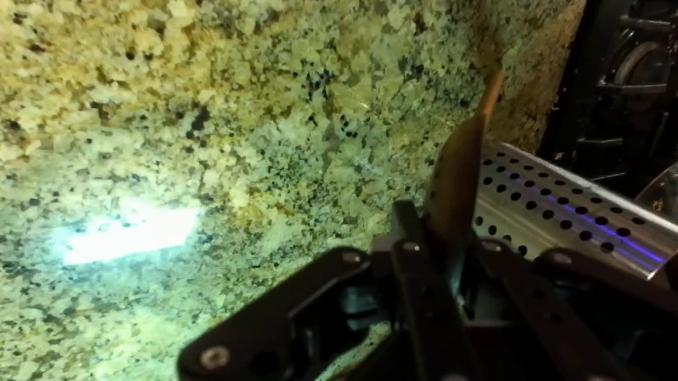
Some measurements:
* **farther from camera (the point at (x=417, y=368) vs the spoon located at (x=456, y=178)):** spoon located at (x=456, y=178)
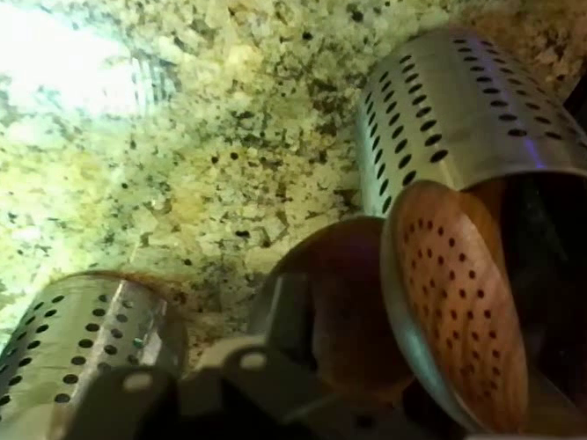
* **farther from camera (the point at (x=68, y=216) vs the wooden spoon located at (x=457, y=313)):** point at (x=68, y=216)
